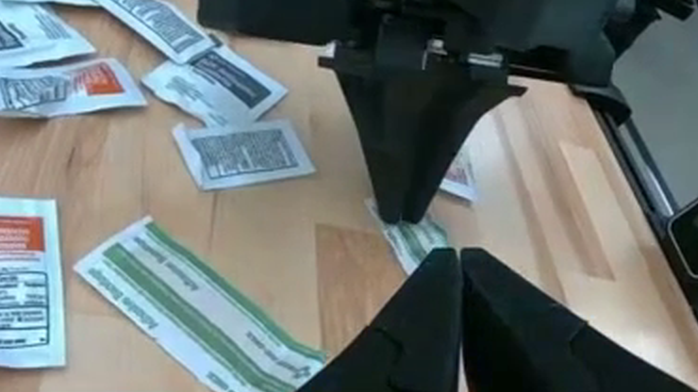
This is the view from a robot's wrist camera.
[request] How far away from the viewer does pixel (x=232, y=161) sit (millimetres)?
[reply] Approx. 269 millimetres.
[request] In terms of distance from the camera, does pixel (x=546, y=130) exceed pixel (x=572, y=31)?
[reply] Yes.
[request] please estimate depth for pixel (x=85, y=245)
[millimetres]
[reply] Approx. 218 millimetres.
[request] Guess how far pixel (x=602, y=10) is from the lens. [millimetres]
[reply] Approx. 216 millimetres.
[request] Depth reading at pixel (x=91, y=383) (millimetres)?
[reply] Approx. 191 millimetres.
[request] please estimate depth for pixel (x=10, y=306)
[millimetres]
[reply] Approx. 195 millimetres.
